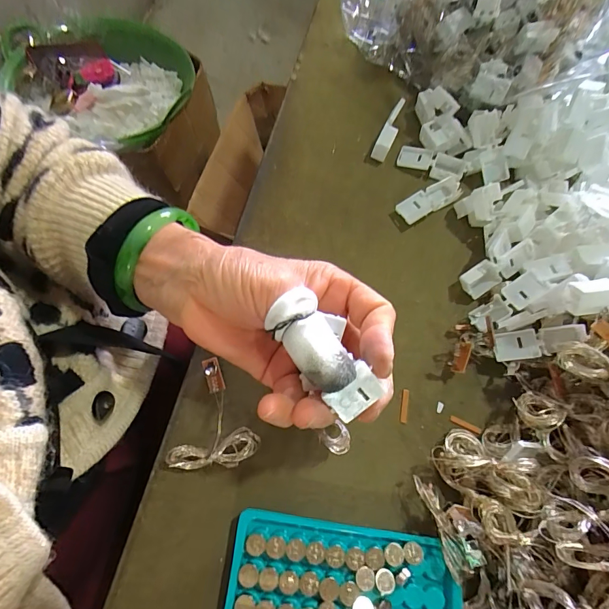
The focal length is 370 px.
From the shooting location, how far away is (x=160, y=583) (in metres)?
0.217

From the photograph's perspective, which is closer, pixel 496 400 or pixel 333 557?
pixel 333 557

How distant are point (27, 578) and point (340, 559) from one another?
0.515 ft

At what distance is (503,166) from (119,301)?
0.315 meters

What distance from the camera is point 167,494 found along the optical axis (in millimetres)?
231

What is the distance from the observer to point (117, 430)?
27.4 cm

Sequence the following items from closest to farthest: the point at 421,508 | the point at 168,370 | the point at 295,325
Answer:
the point at 295,325 < the point at 421,508 < the point at 168,370

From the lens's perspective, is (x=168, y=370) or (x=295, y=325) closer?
(x=295, y=325)

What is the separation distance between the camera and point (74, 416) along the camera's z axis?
256 mm

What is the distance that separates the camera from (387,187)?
0.314 metres

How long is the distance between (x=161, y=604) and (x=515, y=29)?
48.9cm

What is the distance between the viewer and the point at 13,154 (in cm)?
24.6

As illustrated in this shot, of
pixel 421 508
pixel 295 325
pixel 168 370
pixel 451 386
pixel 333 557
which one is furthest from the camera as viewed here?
pixel 168 370

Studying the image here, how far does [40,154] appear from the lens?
0.253 meters

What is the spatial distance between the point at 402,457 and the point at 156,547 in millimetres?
161

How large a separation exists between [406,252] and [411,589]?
222 mm

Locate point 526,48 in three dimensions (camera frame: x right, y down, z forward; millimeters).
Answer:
(184, -212, 308)

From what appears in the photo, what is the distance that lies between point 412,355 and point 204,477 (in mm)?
162

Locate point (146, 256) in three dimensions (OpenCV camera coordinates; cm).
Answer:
(-9.6, -2.9, 22.7)

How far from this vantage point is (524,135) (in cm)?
29.6

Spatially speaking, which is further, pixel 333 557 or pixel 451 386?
pixel 451 386

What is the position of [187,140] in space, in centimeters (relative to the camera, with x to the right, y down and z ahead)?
(-28.6, -40.3, 91.5)

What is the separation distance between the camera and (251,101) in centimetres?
86.1
